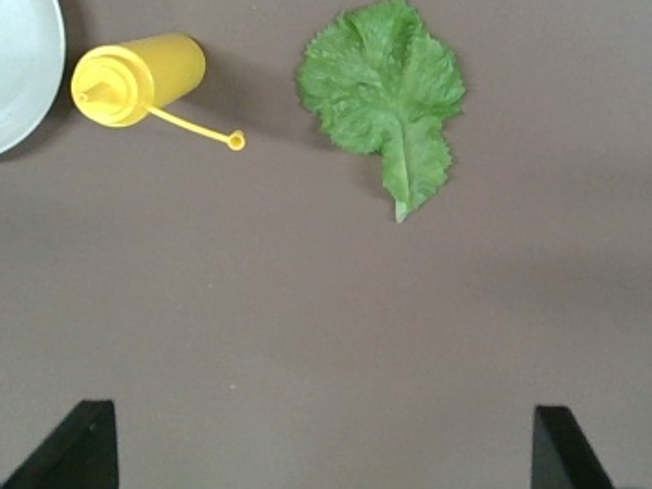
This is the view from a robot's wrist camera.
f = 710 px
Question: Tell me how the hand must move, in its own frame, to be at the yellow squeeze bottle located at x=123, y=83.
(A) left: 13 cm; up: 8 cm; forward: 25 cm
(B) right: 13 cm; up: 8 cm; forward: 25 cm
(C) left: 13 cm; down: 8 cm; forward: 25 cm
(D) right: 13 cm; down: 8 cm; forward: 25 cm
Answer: (A)

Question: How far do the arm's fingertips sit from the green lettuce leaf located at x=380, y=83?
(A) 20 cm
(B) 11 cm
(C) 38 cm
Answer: (C)

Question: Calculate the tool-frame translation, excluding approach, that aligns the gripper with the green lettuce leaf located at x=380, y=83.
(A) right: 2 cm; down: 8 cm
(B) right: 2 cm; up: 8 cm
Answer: (B)

